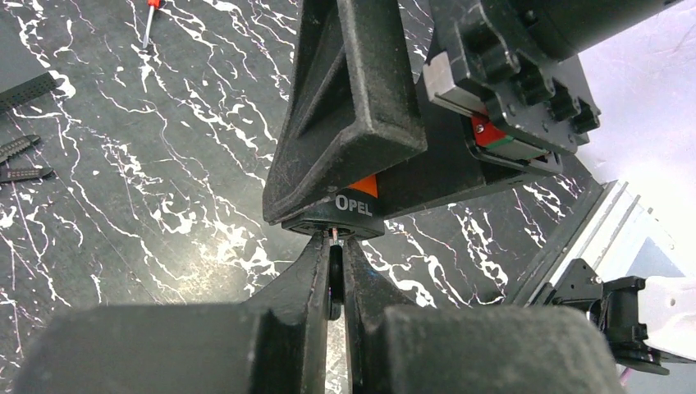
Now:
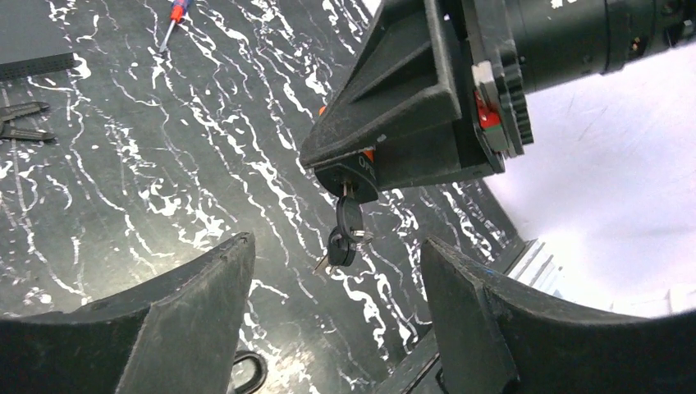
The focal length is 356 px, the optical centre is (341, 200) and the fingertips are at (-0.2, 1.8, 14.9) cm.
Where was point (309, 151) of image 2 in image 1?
[268, 205]
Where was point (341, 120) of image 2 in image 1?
[291, 162]
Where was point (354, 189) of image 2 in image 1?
[346, 232]
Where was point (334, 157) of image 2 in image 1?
[294, 211]
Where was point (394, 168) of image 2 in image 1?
[399, 192]
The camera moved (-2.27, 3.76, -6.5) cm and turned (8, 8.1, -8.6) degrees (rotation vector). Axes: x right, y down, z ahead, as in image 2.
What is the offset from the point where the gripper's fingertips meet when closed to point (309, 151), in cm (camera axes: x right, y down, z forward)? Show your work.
In image 1: (268, 205)
Lens distortion: small
Without the rotation = (268, 205) rotated by (-8, -8.1, 8.6) degrees = (209, 241)
Parallax in x = 209 - 309 = -100 px
Pixels from centre = 209 - 341 = -132 px
Depth = (focal length * move right - pixels from centre * move ahead) / parallax = (356 * (-2.27) - (-132) * (-6.5)) / (-100) = (-808.12 - 858) / (-100) = -1666.12 / (-100) = 16.7 cm
Right of the camera = (x - centre x) * depth / focal length = (309 - 341) * 16.7 / 356 = -1.5 cm
Down from the camera = (y - centre y) * depth / focal length = (151 - 200) * 16.7 / 356 = -2.3 cm
Offset = (right, down, depth) - fingertips = (-1.5, -2.3, 16.7) - (-0.2, 1.8, 14.9) = (-1.3, -4.1, 1.8) cm
Between the fingers? no
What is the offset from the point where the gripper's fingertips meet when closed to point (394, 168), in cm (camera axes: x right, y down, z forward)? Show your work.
In image 1: (399, 192)
Lens distortion: small
Without the rotation = (399, 192) rotated by (-8, -8.1, 8.6) degrees = (345, 247)
Parallax in y = 247 - 168 = 79 px
Pixels from centre = 247 - 200 = 47 px
Depth = (focal length * move down - pixels from centre * move ahead) / parallax = (356 * 3.76 - 47 * (-6.5)) / 79 = (1338.56 - (-305.5)) / 79 = 1644.06 / 79 = 20.8 cm
Right of the camera = (x - centre x) * depth / focal length = (394 - 341) * 20.8 / 356 = 3.1 cm
Down from the camera = (y - centre y) * depth / focal length = (168 - 200) * 20.8 / 356 = -1.9 cm
Offset = (right, down, depth) - fingertips = (3.1, -1.9, 20.8) - (-0.2, 1.8, 14.9) = (3.3, -3.7, 5.9) cm
Between the fingers? no
